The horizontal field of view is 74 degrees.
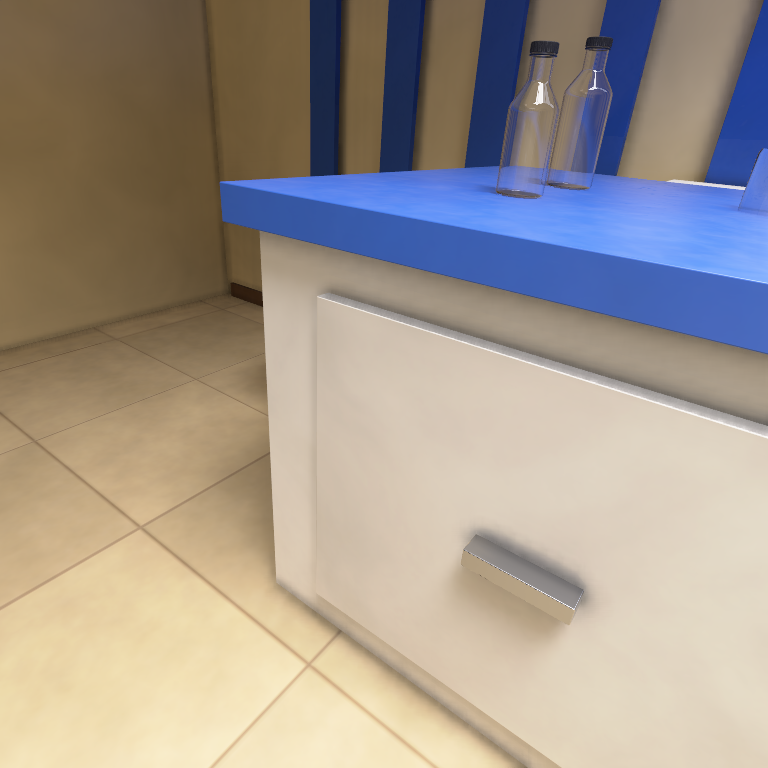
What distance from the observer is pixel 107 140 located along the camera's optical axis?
2.25 m

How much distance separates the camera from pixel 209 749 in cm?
87.8

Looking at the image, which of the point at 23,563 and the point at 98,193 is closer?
the point at 23,563

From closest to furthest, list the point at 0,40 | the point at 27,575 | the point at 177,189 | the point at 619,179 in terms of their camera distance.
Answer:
the point at 27,575 < the point at 619,179 < the point at 0,40 < the point at 177,189

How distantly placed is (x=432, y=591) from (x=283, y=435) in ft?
1.28

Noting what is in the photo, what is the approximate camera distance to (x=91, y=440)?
165.1cm

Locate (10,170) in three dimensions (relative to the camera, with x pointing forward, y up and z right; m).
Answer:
(2.006, 0.841, -1.470)

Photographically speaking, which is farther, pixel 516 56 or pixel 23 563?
pixel 516 56

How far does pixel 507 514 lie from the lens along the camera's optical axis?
2.262 feet

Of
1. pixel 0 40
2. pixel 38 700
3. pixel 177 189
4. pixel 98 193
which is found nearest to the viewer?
pixel 38 700

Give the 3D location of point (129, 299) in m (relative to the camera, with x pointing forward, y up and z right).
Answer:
(2.568, 0.426, -1.283)

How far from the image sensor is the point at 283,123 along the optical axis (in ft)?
7.78

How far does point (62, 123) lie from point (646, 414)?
8.175 ft

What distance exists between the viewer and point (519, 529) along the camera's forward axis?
2.251 ft

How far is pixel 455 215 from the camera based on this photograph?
0.64 m

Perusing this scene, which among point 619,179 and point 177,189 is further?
point 177,189

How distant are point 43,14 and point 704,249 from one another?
8.169ft

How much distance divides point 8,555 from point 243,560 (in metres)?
0.56

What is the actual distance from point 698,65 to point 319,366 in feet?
4.75

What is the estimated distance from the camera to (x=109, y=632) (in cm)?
105.9

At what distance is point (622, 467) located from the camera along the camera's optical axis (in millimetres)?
571

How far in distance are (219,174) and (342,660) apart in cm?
253.8

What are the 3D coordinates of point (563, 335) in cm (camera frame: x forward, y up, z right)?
(58.5, 5.6, 20.6)
